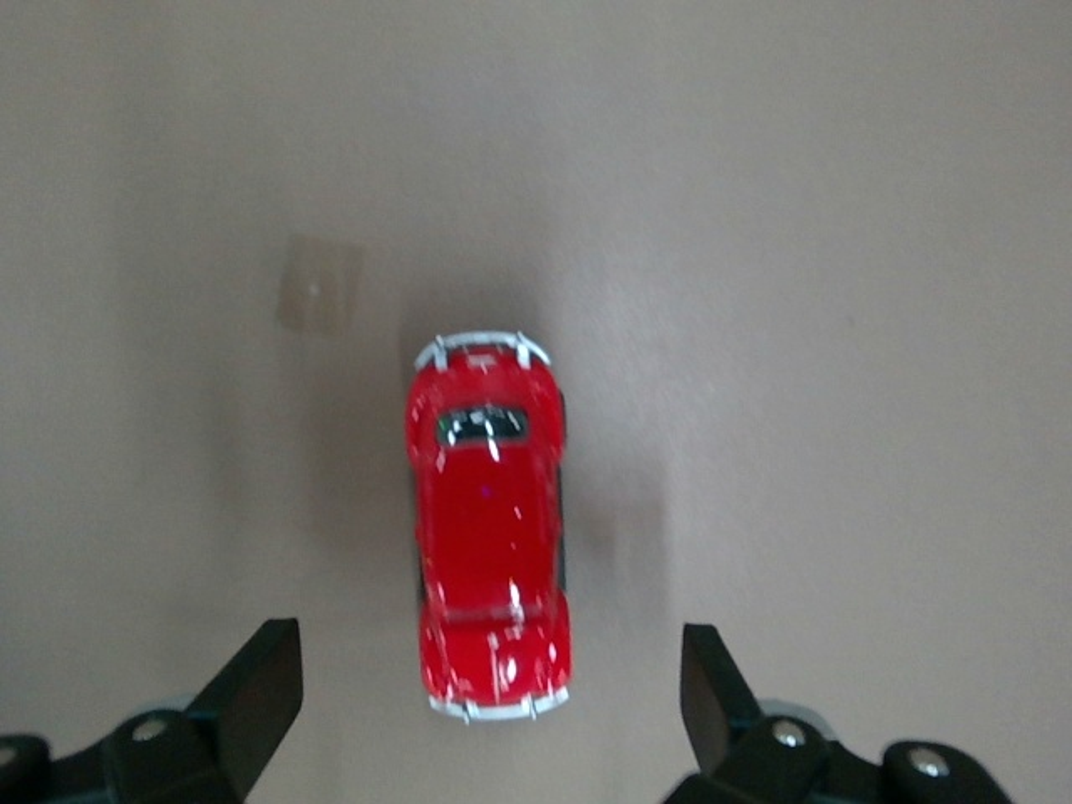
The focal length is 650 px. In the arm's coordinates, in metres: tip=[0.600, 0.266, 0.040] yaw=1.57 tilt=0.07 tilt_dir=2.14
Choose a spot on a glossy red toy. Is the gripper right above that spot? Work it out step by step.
Glossy red toy: at (488, 546)
Spot straight below the gripper: (497, 620)
Offset right in the image ≈ -0.003 m
Offset up in the image ≈ 0.021 m
Image right, in the arm's axes = (cos(yaw), sin(yaw)) = (cos(1.57), sin(1.57)) = (0.001, 1.000)
Image up, in the arm's axes = (-sin(yaw), cos(yaw)) = (-1.000, 0.001)
Move = offset right × image right + offset up × image up = -0.003 × (0.001, 1.000) + 0.021 × (-1.000, 0.001) = (-0.021, -0.003) m
Goal = tip + move = (0.600, 0.266) + (-0.021, -0.003) = (0.579, 0.263) m
Distance to move = √((-0.021)² + (-0.003)²) = 0.021 m
Lined up (within 0.02 m)? 0.021 ≥ 0.02, so no
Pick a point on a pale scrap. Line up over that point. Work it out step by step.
Pale scrap: at (317, 280)
Spot straight below the gripper: (497, 620)
Offset right in the image ≈ -0.053 m
Offset up in the image ≈ 0.095 m
Image right, in the arm's axes = (cos(yaw), sin(yaw)) = (cos(1.57), sin(1.57)) = (0.001, 1.000)
Image up, in the arm's axes = (-sin(yaw), cos(yaw)) = (-1.000, 0.001)
Move = offset right × image right + offset up × image up = -0.053 × (0.001, 1.000) + 0.095 × (-1.000, 0.001) = (-0.095, -0.053) m
Goal = tip + move = (0.600, 0.266) + (-0.095, -0.053) = (0.505, 0.213) m
Distance to move = √((-0.095)² + (-0.053)²) = 0.109 m
Already lined up (within 0.02 m)? 0.109 ≥ 0.02, so no
